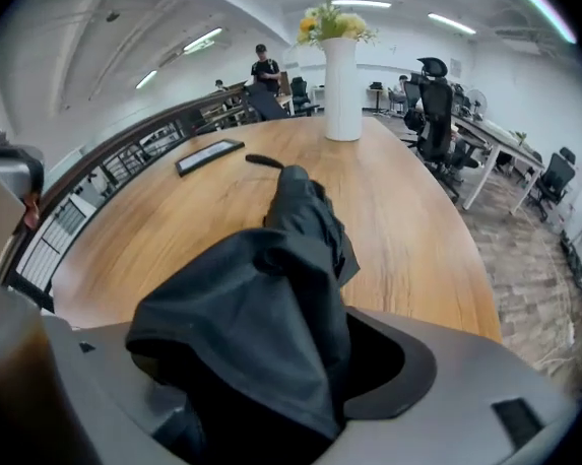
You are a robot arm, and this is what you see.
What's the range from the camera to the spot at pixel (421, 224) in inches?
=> 6.5
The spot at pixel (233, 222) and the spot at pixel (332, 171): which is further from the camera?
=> spot at pixel (332, 171)
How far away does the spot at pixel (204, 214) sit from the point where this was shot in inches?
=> 8.8
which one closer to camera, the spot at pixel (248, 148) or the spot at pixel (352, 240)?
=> spot at pixel (352, 240)
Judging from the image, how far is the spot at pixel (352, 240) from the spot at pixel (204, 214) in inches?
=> 8.5
